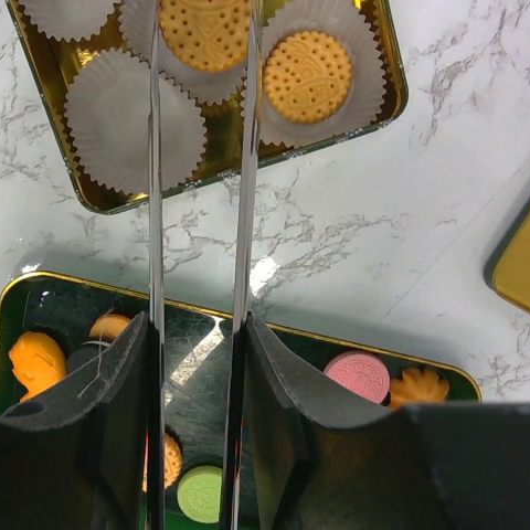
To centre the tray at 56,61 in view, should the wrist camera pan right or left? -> Left
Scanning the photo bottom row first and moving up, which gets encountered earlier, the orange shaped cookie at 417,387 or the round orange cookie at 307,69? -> The orange shaped cookie
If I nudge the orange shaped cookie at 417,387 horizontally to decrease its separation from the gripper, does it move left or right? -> Left
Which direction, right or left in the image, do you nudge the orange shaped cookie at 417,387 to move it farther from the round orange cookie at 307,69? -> Right
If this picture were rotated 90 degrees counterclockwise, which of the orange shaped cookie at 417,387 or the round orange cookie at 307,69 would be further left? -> The round orange cookie
